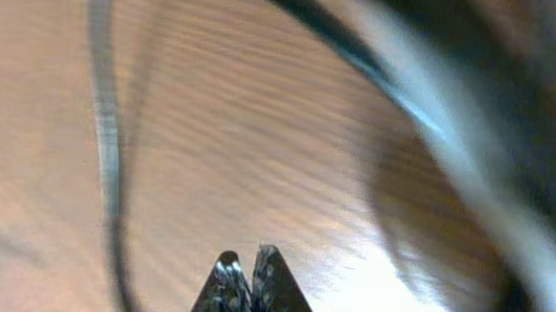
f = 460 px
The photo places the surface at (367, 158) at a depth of 5.1 in.
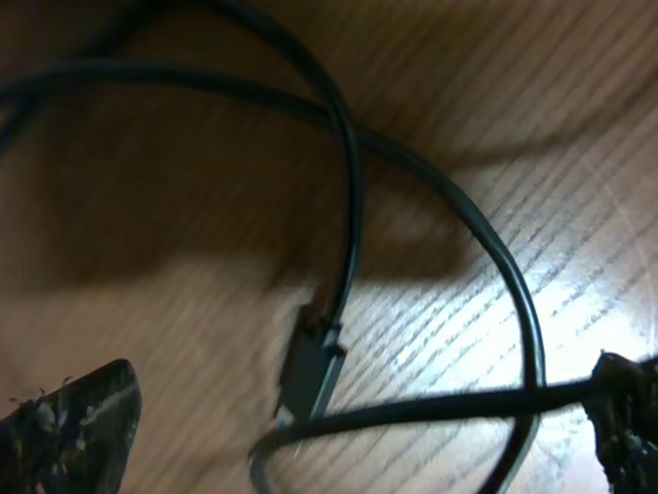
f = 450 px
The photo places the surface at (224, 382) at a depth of 5.7 in.
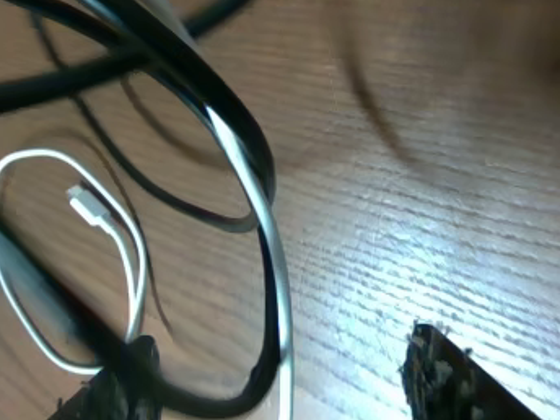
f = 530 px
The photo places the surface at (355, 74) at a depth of 6.8 in.
